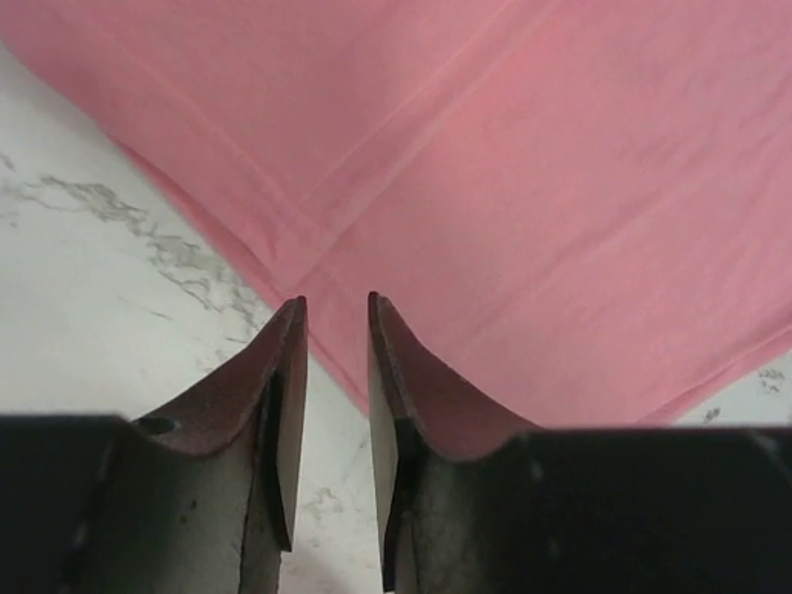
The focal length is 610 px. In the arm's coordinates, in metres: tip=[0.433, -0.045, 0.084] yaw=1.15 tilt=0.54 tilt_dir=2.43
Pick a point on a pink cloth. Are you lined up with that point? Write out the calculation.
Pink cloth: pixel (511, 97)
Where the gripper would land: (302, 215)
Error right in the image ~ 0.076 m
Error up in the image ~ 0.040 m
Image right, in the arm's axes = (cos(yaw), sin(yaw)) = (cos(1.15), sin(1.15)) = (0.408, 0.913)
Image up, in the arm's axes = (-sin(yaw), cos(yaw)) = (-0.913, 0.408)
Move = error right * image right + error up * image up = 0.076 * (0.408, 0.913) + 0.040 * (-0.913, 0.408) = (-0.006, 0.086) m
New position = tip + move = (0.433, -0.045) + (-0.006, 0.086) = (0.427, 0.041) m
Distance to move = sqrt((-0.006)**2 + 0.086**2) = 0.086 m
Lined up (within 0.02 m)? 0.086 >= 0.02, so no
